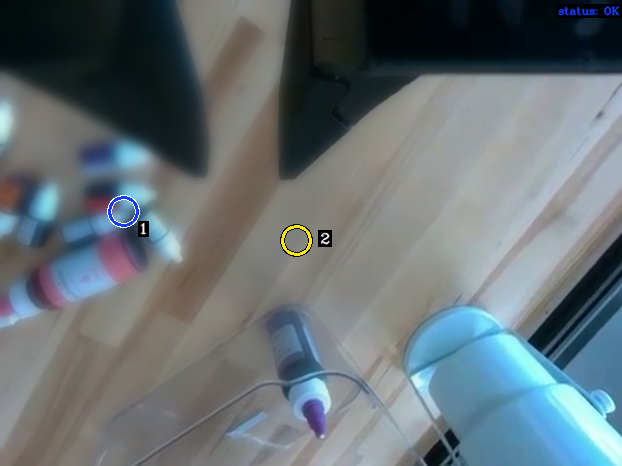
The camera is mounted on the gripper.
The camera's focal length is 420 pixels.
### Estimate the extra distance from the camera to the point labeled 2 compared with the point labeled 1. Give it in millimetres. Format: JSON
{"value_mm": 55}

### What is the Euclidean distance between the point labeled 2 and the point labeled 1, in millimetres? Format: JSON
{"value_mm": 138}

